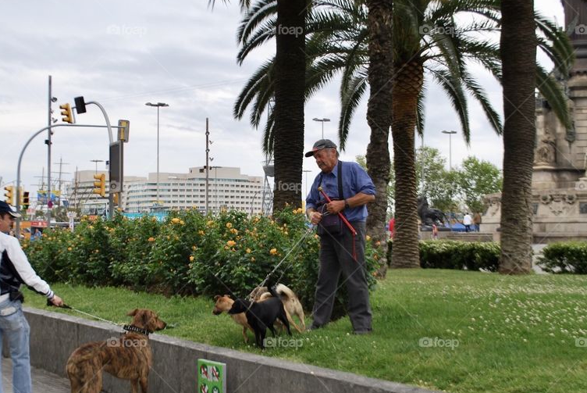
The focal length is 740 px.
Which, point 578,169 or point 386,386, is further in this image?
point 578,169

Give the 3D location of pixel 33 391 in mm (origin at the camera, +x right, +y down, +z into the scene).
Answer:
(-2758, 2060, 7752)

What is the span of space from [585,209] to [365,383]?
35.4 meters

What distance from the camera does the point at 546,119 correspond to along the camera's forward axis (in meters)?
40.9

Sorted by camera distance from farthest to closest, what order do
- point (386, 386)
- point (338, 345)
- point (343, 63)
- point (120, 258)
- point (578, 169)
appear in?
point (578, 169), point (343, 63), point (120, 258), point (338, 345), point (386, 386)

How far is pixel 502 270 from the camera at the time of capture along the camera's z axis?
52.8ft

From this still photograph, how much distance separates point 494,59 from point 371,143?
779 centimetres

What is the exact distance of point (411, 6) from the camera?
1825 centimetres

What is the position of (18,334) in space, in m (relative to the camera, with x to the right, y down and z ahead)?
(-2.38, 1.20, 6.34)

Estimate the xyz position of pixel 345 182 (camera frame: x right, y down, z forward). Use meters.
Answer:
(0.49, -0.13, 7.04)

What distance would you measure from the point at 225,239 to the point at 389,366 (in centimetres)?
516

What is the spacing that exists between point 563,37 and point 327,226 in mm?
14429

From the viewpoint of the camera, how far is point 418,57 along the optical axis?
65.1ft

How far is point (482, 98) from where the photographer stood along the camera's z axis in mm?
21086

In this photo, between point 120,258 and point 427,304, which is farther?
point 120,258

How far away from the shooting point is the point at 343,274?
717 centimetres

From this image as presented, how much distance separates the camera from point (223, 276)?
9.39m

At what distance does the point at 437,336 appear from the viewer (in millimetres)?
6591

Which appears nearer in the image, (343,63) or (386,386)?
(386,386)

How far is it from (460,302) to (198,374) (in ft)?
12.3

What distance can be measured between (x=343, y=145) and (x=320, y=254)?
55.4 ft

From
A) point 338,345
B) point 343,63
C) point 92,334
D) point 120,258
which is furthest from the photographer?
point 343,63

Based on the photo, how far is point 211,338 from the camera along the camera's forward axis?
7.15m
